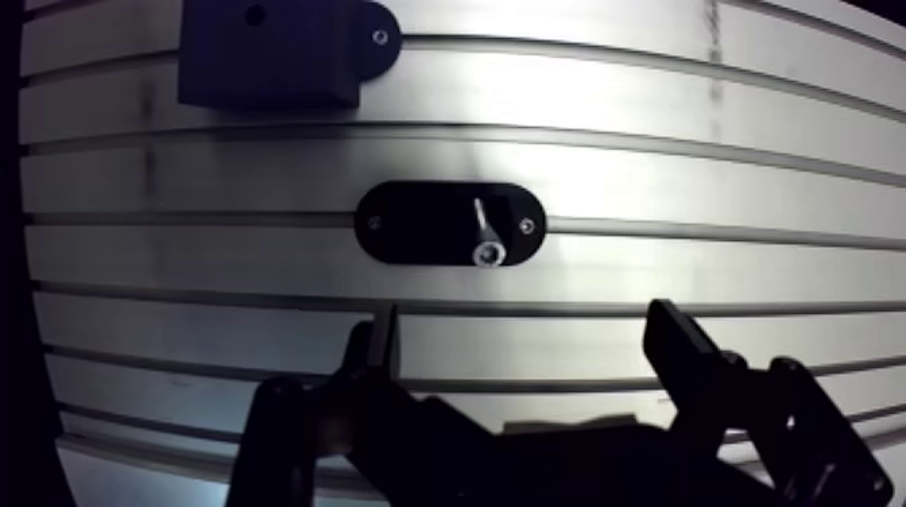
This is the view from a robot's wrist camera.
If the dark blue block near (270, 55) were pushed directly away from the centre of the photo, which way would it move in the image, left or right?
left
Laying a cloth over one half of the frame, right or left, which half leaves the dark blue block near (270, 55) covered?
left
